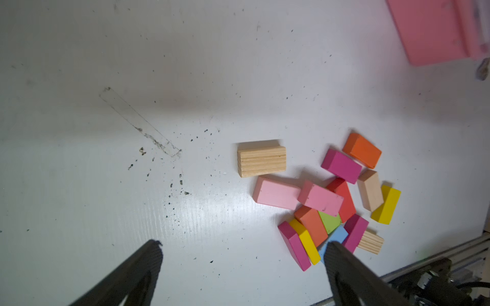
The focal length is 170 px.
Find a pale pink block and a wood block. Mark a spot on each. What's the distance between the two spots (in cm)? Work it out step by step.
Pale pink block: pixel (274, 193), depth ≈ 21.7 cm
Wood block: pixel (264, 161), depth ≈ 20.4 cm
Gap across the image ≈ 4.2 cm
Depth gap = 21.7 − 20.4 = 1.3 cm
Total distance = √(gap across the image² + depth gap²) = √(4.2² + 1.3²) = 4.4 cm
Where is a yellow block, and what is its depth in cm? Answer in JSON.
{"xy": [305, 238], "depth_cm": 22.7}
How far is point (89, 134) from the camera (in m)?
0.159
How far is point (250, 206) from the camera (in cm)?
22.5
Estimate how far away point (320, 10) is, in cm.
21.1
